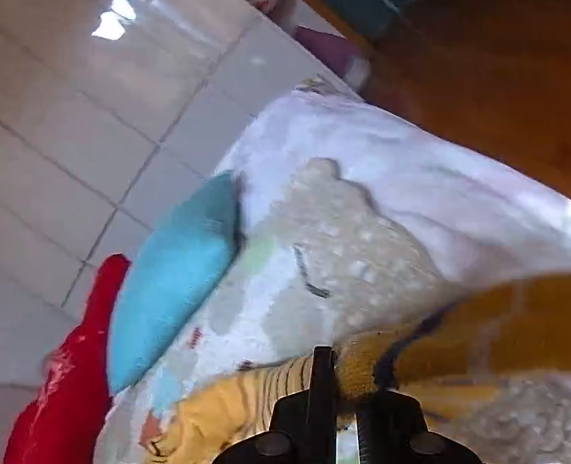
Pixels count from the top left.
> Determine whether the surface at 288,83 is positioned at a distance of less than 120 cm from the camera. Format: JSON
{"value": false}
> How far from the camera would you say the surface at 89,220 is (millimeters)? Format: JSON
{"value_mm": 2295}
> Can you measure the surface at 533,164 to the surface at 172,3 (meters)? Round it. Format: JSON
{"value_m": 1.80}
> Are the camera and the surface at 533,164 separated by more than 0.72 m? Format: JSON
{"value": true}
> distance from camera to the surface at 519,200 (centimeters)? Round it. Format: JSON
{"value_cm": 33}
